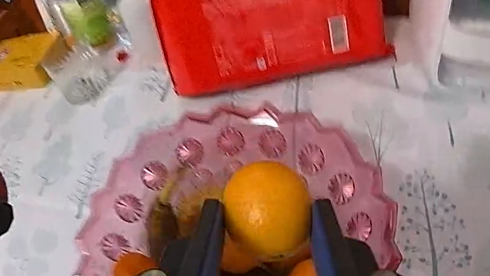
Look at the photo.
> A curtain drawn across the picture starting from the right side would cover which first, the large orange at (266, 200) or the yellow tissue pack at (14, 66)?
the large orange
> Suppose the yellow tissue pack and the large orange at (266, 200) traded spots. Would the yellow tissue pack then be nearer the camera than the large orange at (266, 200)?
yes
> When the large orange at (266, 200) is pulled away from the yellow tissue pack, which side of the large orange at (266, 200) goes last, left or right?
left
